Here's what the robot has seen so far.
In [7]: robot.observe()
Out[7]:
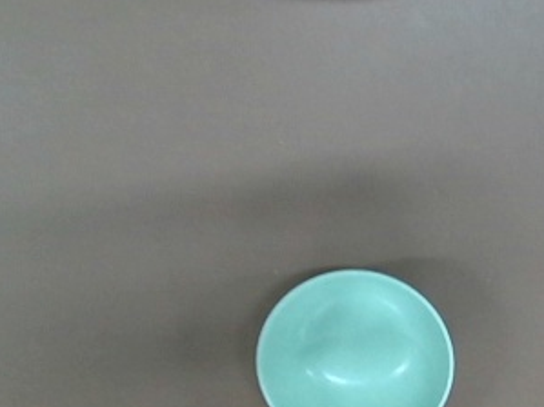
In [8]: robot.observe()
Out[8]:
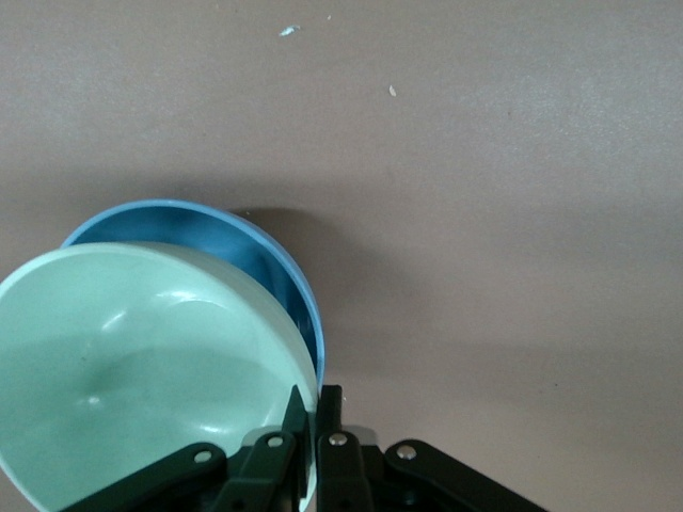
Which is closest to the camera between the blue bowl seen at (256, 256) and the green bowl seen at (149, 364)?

the green bowl

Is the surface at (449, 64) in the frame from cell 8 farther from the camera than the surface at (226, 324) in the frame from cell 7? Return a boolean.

false

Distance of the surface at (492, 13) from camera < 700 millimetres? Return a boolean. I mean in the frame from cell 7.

true

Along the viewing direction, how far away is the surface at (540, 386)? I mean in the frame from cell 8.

226 millimetres

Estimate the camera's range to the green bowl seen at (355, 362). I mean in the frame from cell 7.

512 millimetres

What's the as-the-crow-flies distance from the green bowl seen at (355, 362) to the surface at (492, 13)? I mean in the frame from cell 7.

262 millimetres

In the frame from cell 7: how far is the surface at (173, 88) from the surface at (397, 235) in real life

184 millimetres

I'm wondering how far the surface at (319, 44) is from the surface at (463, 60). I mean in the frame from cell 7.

96 millimetres

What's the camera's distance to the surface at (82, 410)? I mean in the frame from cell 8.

178 millimetres

